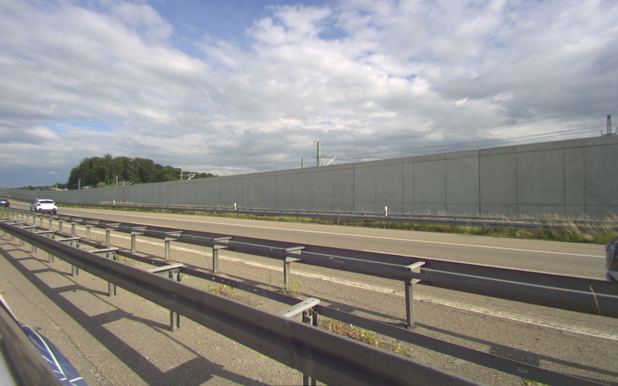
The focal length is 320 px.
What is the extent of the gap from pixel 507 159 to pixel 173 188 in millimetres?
42824

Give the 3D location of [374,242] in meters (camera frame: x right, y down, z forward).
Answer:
(2.67, 1.86, 12.17)

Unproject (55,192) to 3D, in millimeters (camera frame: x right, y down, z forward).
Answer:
(-61715, 90, 79824)

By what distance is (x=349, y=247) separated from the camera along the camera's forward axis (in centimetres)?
1075

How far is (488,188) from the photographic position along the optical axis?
70.5 feet

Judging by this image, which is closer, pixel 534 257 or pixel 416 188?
pixel 534 257

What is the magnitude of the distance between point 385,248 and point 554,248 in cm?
596

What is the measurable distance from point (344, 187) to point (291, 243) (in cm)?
1810

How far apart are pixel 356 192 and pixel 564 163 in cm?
1437

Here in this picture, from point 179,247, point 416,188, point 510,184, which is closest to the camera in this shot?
point 179,247

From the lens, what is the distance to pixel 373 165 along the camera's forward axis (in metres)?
27.2

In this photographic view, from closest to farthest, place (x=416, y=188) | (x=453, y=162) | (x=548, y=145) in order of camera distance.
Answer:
1. (x=548, y=145)
2. (x=453, y=162)
3. (x=416, y=188)

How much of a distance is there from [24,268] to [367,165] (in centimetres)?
2396

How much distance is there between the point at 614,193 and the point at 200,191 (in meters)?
40.9

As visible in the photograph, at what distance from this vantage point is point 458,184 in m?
22.7

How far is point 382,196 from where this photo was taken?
87.3ft

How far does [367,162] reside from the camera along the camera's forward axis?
27.6 meters

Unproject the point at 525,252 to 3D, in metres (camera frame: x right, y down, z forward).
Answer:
(6.90, 1.82, 10.03)

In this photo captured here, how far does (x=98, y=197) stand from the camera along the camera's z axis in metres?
63.6

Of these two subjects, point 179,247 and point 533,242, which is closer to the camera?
point 179,247

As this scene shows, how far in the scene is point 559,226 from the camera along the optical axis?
14.5 metres

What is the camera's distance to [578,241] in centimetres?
1376

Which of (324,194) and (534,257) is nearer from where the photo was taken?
(534,257)
